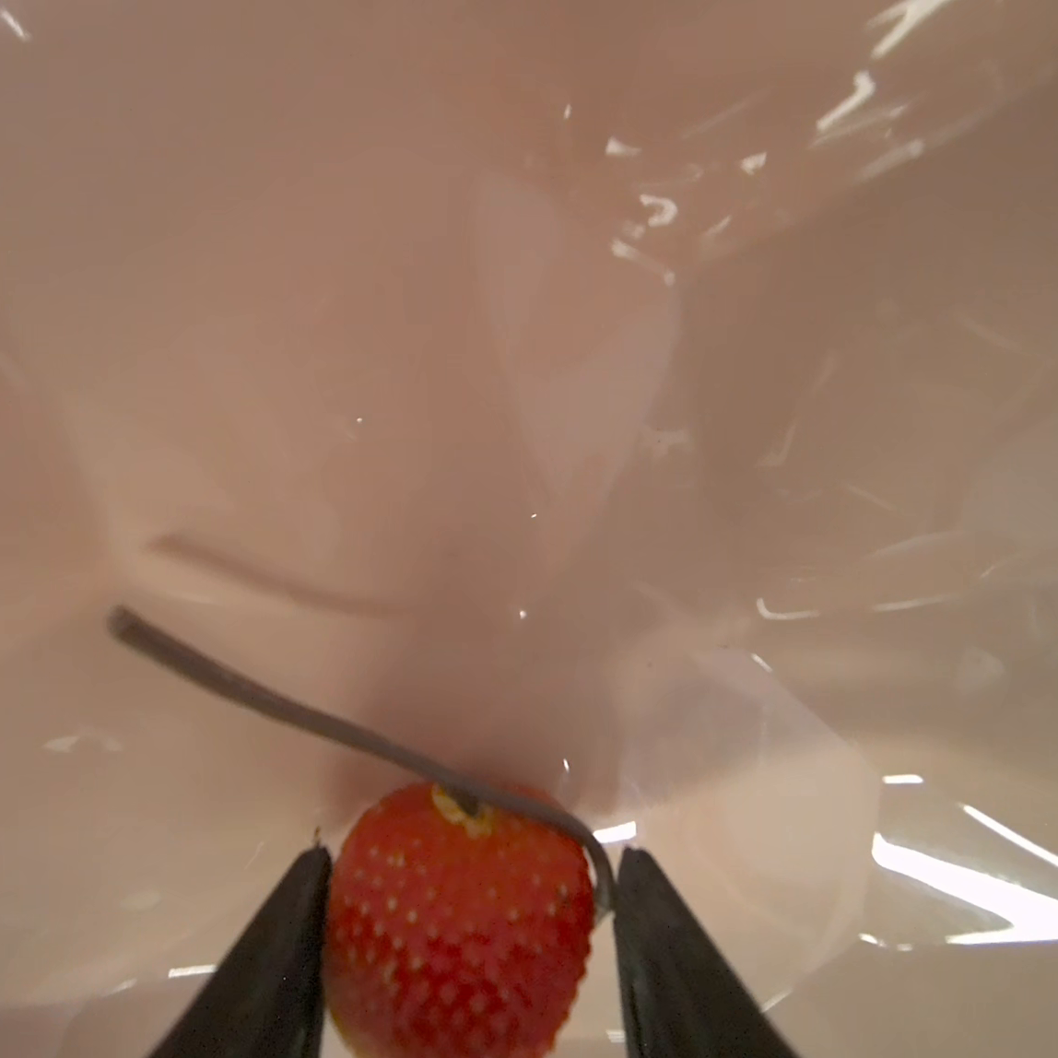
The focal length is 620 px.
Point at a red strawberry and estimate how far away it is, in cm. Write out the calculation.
Pixel: (458, 911)
Endpoints: (329, 907), (575, 995)
Apparent size = √((575 - 329)² + (995 - 907)²) = 261 px
Real size ≈ 3.7 cm
Depth = focal length × real size / apparent size = 620 × 3.7 / 261 = 8.8 cm
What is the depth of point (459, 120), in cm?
6.3
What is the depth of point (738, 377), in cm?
7.2
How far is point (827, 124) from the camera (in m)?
0.062
